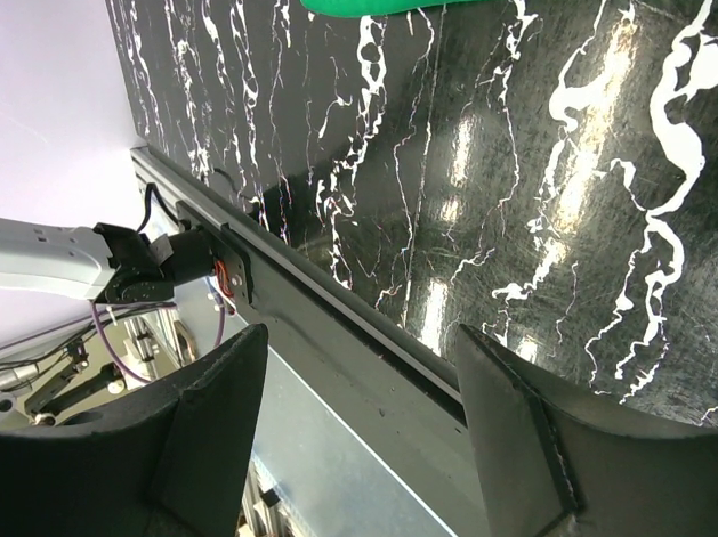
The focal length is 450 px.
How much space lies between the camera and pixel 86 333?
2.675 feet

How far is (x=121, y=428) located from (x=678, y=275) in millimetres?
199

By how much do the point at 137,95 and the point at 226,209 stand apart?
0.261 m

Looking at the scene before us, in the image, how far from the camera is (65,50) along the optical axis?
63.6 centimetres

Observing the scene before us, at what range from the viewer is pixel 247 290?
530 mm

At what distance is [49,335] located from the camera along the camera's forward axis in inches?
30.90

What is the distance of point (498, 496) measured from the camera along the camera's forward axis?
0.102 m

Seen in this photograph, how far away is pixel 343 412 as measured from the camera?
0.450 m

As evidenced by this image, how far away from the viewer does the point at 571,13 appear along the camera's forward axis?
176 millimetres

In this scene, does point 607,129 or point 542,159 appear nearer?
point 607,129

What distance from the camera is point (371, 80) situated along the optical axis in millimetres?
274

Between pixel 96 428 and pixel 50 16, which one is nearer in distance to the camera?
pixel 96 428

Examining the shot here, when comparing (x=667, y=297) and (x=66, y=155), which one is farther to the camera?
(x=66, y=155)

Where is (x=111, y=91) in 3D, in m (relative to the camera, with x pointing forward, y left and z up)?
(0.693, 0.383, 0.273)

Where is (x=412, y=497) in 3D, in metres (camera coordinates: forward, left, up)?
(0.402, -0.049, -0.209)

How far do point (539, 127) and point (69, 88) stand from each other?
0.714 metres

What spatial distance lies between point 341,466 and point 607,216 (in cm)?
42.1

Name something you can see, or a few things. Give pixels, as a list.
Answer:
- green shirt (395, 2)
